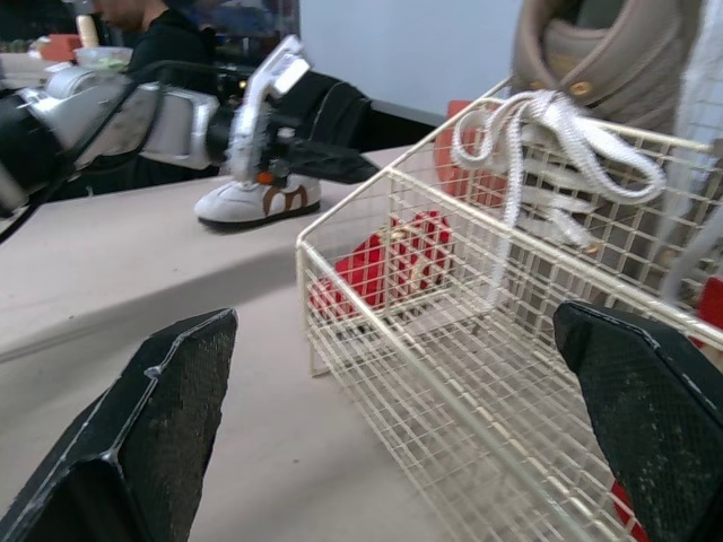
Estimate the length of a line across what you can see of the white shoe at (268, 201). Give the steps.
True span ≈ 14.6 cm
Endpoints: (194, 209), (320, 196)
Span in the image = √((320 − 194)² + (209 − 196)²) = 127 px
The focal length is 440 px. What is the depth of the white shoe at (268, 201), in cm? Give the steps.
Depth = focal length × true span / span in the image = 440 × 14.6 / 127 = 50.6 cm
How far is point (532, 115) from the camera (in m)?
0.232
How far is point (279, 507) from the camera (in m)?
0.227
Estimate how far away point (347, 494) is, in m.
0.234
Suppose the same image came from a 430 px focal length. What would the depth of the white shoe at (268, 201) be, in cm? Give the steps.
Depth = focal length × true span / span in the image = 430 × 14.6 / 127 = 49.4 cm
